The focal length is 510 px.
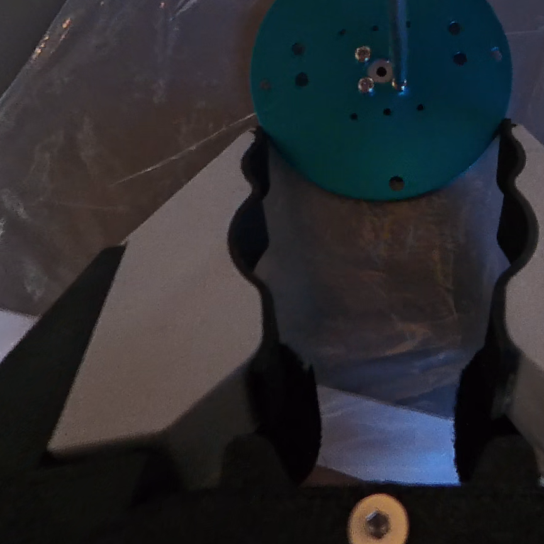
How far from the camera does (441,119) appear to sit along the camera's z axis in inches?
5.34

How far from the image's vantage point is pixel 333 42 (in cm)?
14.4

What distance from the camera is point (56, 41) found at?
17.6 centimetres

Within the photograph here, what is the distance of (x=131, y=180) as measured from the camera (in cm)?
16.6

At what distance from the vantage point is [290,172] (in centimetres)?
15.3

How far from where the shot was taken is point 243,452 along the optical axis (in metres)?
0.067

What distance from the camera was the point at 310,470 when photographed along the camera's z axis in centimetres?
14.6
